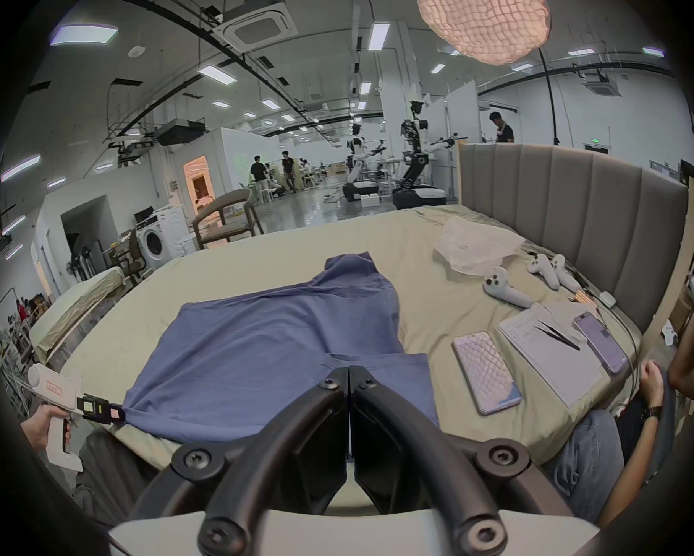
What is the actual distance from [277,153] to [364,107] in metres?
3.545

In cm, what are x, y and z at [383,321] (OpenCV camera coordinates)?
(7.1, 8.4, 41.1)

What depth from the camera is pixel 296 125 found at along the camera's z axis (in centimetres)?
647.8

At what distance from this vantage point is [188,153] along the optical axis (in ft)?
17.900

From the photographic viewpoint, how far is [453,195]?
3209 millimetres

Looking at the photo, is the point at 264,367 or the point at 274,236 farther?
the point at 274,236

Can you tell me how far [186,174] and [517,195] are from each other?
8.864 m

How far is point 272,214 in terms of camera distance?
4.568 m

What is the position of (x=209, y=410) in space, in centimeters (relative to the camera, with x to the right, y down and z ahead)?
(-23.8, 22.9, 28.1)

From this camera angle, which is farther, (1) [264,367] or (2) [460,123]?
(2) [460,123]

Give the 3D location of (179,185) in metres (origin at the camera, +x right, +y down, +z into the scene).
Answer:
(-6.101, -3.298, 5.870)

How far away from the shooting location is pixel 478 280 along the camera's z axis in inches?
19.15

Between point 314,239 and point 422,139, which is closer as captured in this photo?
point 314,239

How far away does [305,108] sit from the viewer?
6321 mm

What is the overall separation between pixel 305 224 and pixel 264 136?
610.0 centimetres

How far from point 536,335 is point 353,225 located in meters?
0.870

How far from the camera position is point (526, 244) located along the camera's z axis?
569 millimetres

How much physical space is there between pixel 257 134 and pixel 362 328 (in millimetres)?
8901

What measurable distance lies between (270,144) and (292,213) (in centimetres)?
458.5

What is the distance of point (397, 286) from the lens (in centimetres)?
52.9

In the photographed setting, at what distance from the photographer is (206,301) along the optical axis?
60.5 cm

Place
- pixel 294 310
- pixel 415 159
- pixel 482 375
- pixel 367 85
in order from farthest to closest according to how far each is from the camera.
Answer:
1. pixel 367 85
2. pixel 415 159
3. pixel 294 310
4. pixel 482 375

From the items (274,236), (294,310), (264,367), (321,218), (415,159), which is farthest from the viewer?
(321,218)
